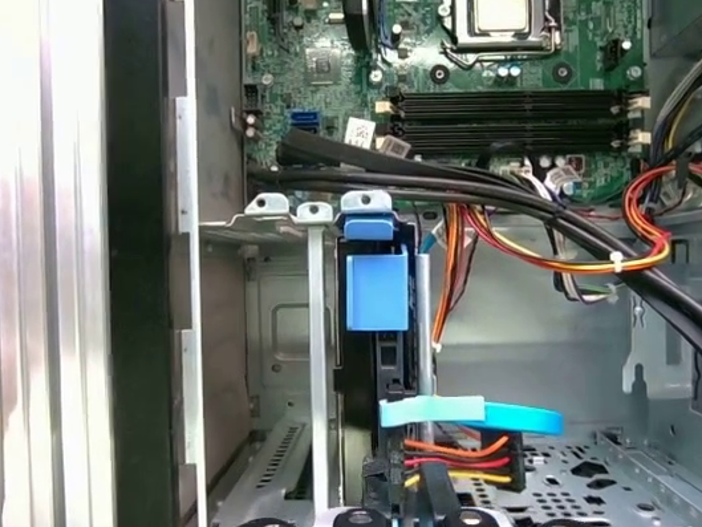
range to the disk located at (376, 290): 18.0 cm
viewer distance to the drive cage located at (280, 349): 33.6 cm
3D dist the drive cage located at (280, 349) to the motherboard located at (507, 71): 22.2 cm
